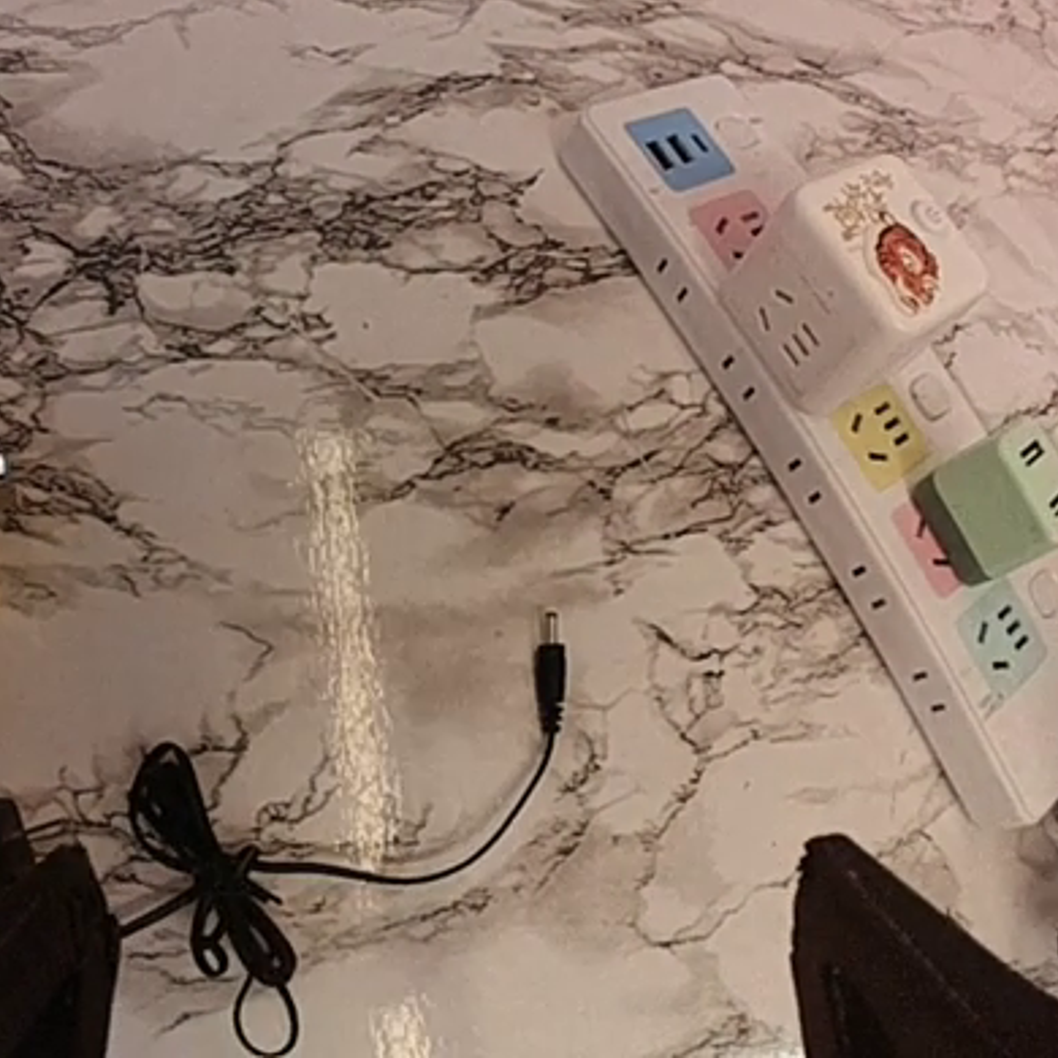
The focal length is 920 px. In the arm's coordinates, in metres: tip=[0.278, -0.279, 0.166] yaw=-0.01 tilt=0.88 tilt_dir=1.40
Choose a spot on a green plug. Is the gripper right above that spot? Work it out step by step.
Green plug: pixel (1002, 503)
Where the gripper would land: (345, 853)
Offset right in the image ≈ 0.188 m
Offset up in the image ≈ 0.088 m
Image right, in the arm's axes = (cos(yaw), sin(yaw)) = (cos(-0.01), sin(-0.01)) = (1.000, -0.010)
Image up, in the arm's axes = (-sin(yaw), cos(yaw)) = (0.010, 1.000)
Move = offset right · image right + offset up · image up = 0.188 · (1.000, -0.010) + 0.088 · (0.010, 1.000) = (0.189, 0.086) m
Target = tip + move = (0.278, -0.279) + (0.189, 0.086) = (0.467, -0.193) m
Distance to move = √(0.189² + 0.086²) = 0.208 m
Lined up (within 0.02 m)? 0.208 ≥ 0.02, so no
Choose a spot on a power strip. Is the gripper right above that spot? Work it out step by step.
Power strip: pixel (1007, 676)
Where the gripper would land: (345, 853)
Offset right in the image ≈ 0.213 m
Offset up in the image ≈ 0.039 m
Image right, in the arm's axes = (cos(yaw), sin(yaw)) = (cos(-0.01), sin(-0.01)) = (1.000, -0.010)
Image up, in the arm's axes = (-sin(yaw), cos(yaw)) = (0.010, 1.000)
Move = offset right · image right + offset up · image up = 0.213 · (1.000, -0.010) + 0.039 · (0.010, 1.000) = (0.213, 0.037) m
Target = tip + move = (0.278, -0.279) + (0.213, 0.037) = (0.491, -0.242) m
Distance to move = √(0.213² + 0.037²) = 0.216 m
Lined up (within 0.02 m)? 0.216 ≥ 0.02, so no
